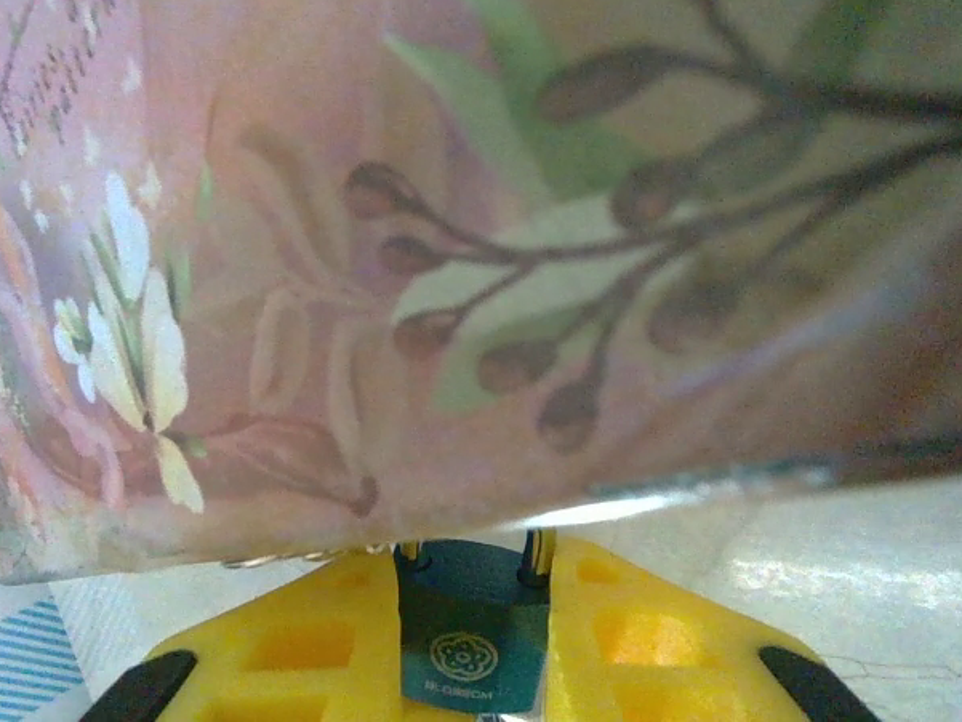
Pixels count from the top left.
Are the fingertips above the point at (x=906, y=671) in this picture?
yes
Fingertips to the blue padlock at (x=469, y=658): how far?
15 millimeters
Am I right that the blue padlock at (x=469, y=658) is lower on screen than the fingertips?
yes
